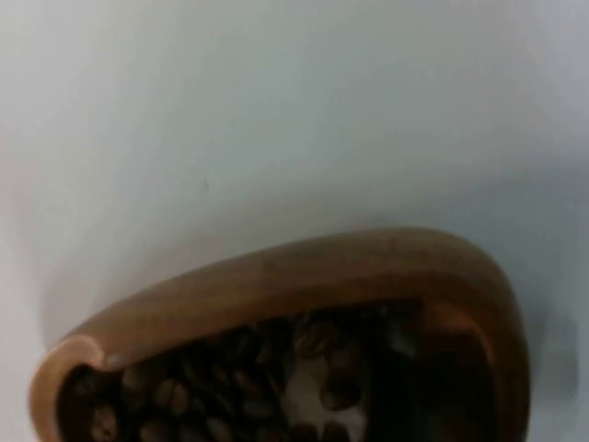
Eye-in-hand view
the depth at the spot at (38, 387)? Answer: Maybe 11.3 cm.
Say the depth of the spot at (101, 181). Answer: I'd estimate 12.2 cm.
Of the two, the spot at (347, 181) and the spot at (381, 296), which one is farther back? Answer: The spot at (347, 181).
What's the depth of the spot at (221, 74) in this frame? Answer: The depth is 11.6 cm.
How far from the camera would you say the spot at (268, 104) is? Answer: The spot at (268, 104) sits about 11.8 cm away.
